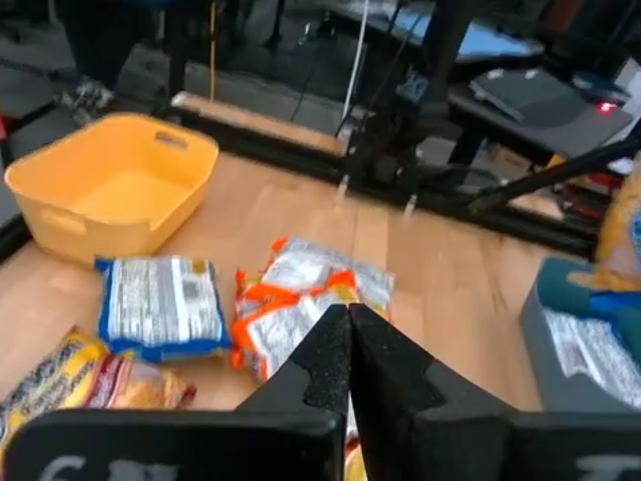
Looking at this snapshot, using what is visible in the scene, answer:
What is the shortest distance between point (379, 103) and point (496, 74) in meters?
0.613

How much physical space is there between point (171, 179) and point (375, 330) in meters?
0.536

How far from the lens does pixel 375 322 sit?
9.4cm

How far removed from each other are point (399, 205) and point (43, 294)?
0.491 metres

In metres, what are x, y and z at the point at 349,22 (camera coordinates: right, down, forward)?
(0.075, -0.579, 1.152)

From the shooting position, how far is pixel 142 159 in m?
0.568

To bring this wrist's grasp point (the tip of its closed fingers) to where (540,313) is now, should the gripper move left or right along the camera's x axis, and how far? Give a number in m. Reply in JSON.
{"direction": "right", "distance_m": 0.239}

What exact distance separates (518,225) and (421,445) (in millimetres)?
708

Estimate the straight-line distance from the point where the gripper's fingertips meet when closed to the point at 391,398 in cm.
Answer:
4.3

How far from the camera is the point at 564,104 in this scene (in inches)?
42.28

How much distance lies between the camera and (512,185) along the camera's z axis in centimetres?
65.8

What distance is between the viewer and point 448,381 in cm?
6.7

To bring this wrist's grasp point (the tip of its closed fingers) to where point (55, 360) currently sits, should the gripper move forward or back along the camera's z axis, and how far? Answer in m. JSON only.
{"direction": "forward", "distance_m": 0.202}

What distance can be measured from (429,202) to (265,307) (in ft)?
1.288

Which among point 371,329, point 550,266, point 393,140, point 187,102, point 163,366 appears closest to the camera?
point 371,329

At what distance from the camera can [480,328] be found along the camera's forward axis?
20.02 inches

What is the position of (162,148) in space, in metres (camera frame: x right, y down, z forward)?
(-0.207, -0.119, 0.557)

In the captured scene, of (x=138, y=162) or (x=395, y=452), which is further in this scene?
(x=138, y=162)

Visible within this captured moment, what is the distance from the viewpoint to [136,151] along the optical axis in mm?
562

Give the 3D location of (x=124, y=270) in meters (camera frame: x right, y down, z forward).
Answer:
(-0.182, 0.028, 0.394)

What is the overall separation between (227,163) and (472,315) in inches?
16.09

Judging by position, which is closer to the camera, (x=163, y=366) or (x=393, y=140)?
(x=163, y=366)

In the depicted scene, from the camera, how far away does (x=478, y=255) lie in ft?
2.073

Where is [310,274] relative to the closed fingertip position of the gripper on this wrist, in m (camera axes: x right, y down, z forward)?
(-0.016, 0.011, 0.294)

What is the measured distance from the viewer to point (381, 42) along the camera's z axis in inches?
44.10

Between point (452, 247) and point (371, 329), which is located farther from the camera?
point (452, 247)

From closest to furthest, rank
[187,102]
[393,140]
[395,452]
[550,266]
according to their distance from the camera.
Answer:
[395,452] < [550,266] < [393,140] < [187,102]
